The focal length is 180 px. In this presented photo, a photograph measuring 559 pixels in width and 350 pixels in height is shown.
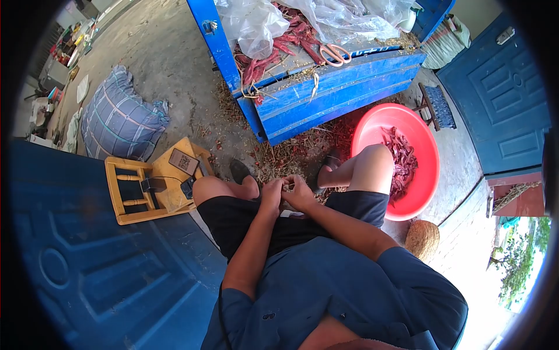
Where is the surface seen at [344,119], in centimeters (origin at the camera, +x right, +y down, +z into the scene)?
(37.5, -33.0, 102.3)

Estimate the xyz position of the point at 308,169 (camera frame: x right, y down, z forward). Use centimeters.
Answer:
(14.0, -2.3, 101.9)

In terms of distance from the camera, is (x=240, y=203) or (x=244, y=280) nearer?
(x=244, y=280)

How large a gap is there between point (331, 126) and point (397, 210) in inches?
25.22

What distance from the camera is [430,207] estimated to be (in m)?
1.033

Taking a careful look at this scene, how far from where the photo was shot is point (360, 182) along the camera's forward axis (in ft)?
1.699

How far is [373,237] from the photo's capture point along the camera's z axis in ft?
1.214

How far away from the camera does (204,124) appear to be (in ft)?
3.443

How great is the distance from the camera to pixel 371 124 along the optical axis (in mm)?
1016

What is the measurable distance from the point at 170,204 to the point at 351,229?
747 mm

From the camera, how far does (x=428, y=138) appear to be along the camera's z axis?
2.831ft

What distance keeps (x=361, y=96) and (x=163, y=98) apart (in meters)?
1.362

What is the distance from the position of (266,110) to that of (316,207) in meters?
0.316

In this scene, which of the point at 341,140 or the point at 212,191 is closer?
the point at 212,191

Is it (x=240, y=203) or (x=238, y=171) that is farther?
(x=238, y=171)

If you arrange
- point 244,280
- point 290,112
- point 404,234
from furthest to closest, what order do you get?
point 404,234 > point 290,112 > point 244,280

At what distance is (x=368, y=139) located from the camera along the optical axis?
1.004 metres

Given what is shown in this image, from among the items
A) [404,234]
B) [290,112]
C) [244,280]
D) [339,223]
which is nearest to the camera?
[244,280]

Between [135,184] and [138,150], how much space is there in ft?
2.171

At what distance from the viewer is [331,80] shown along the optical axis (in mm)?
508

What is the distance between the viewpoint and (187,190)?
663 millimetres

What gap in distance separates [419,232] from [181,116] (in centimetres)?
175.0

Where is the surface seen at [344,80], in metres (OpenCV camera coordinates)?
(0.211, -0.321, 0.534)
